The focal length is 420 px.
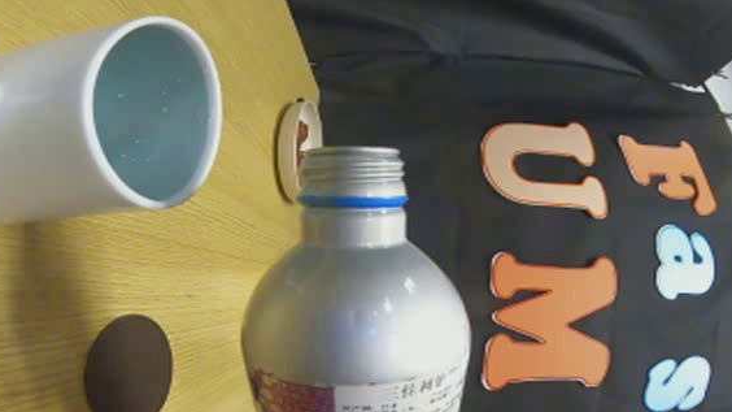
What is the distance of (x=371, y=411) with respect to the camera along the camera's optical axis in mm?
92

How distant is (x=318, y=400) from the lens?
92 millimetres

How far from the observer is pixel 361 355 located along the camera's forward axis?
9.2cm

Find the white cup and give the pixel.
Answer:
(64, 122)

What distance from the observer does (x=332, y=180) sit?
0.105 metres

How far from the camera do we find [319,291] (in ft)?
0.323

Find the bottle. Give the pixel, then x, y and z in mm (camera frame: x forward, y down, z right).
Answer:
[356,350], at (92, 38, -2)

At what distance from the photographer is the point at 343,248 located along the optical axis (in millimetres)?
105

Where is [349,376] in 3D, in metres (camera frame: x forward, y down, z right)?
(0.091, 0.046, -0.004)

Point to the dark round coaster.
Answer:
(129,372)

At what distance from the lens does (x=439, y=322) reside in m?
0.102

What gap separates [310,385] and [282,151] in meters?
0.570

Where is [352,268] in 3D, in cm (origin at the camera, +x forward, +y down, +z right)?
(10.2, 1.7, -0.3)

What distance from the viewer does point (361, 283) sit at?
9.9 centimetres

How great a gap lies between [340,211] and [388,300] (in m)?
0.028
